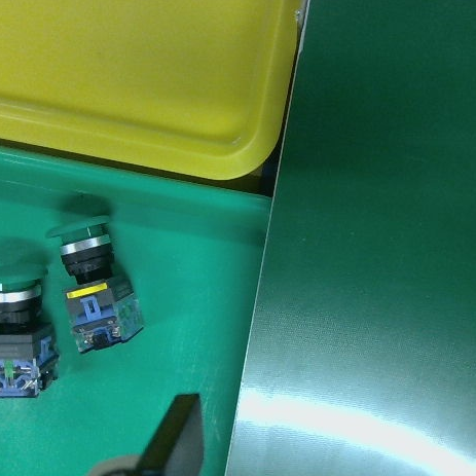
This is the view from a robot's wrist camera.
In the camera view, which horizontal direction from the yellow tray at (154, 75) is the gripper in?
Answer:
Right
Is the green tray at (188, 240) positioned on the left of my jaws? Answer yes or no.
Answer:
Yes
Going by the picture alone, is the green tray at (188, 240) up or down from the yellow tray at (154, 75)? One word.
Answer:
Down
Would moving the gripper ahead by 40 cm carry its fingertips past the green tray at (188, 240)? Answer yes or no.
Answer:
Yes
